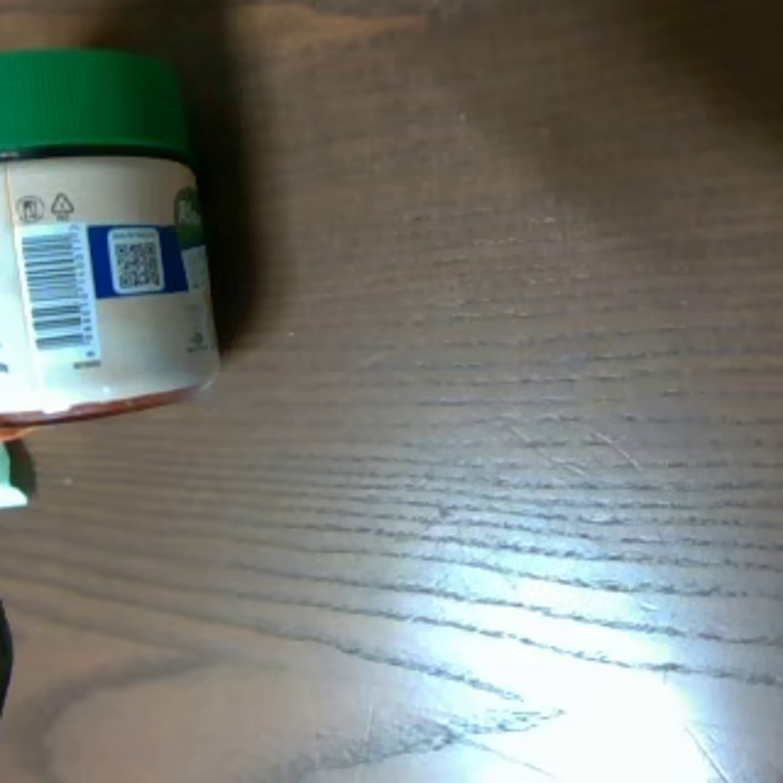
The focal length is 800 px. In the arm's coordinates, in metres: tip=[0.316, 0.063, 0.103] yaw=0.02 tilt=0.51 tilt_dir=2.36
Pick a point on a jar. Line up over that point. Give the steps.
Jar: pixel (59, 196)
Going straight down, the gripper lands at: (553, 448)
Error right in the image ≈ -0.102 m
Error up in the image ≈ 0.061 m
Image right, in the arm's axes = (cos(yaw), sin(yaw)) = (cos(0.02), sin(0.02)) = (1.000, 0.020)
Image up, in the arm's axes = (-sin(yaw), cos(yaw)) = (-0.020, 1.000)
Move = error right · image right + error up · image up = -0.102 · (1.000, 0.020) + 0.061 · (-0.020, 1.000) = (-0.103, 0.059) m
Goal = tip + move = (0.316, 0.063) + (-0.103, 0.059) = (0.213, 0.122) m
Distance to move = √((-0.103)² + 0.059²) = 0.119 m
Lined up already (within 0.02 m)? 0.119 ≥ 0.02, so no
